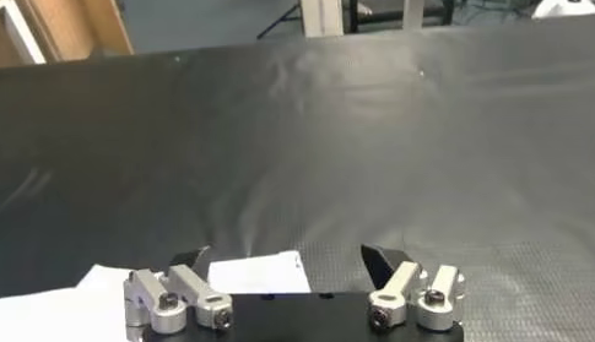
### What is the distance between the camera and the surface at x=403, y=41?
Roughly 459 millimetres.

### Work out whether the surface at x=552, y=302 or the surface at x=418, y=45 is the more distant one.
The surface at x=418, y=45.

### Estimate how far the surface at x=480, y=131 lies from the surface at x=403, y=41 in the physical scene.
Roughly 169 millimetres.

